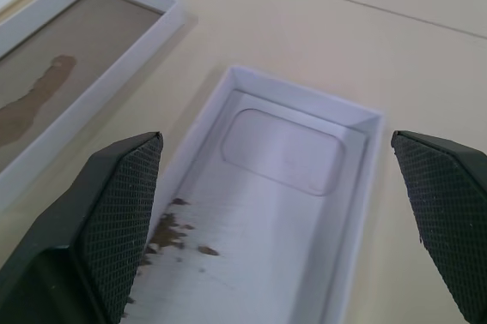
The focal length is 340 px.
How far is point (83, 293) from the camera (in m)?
0.058
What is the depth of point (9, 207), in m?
0.170
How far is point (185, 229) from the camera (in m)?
0.170
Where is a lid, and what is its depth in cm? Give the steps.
Pixel: (262, 207)
Edge pixels: (162, 190), (357, 247)
Size in the image = √((357 − 162)² + (247 − 190)²) = 203 px
Physical size ≈ 9.7 cm
Depth = focal length × physical size / size in the image = 340 × 9.7 / 203 = 16.2 cm
